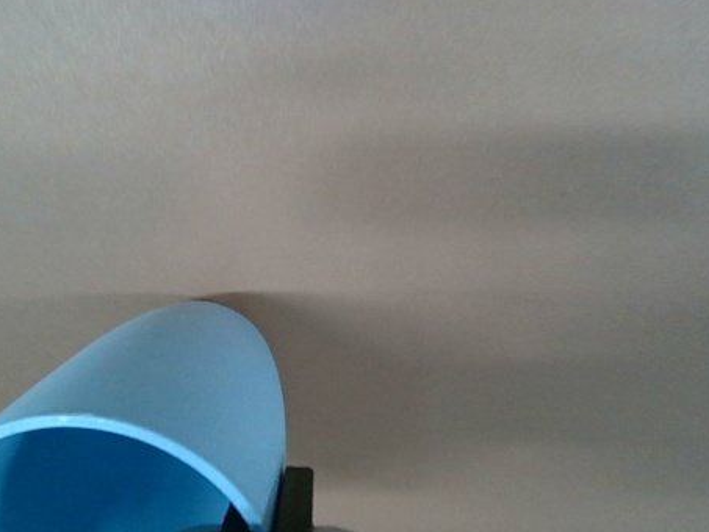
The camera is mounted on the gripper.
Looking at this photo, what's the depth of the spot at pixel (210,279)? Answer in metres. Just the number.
0.225
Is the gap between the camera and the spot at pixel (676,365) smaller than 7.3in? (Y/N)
N
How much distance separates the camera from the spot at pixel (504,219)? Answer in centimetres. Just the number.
21.8
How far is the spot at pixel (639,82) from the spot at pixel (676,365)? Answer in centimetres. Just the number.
10.6
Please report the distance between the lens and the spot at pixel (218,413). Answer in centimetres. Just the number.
13.8
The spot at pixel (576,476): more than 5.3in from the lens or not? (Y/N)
Y
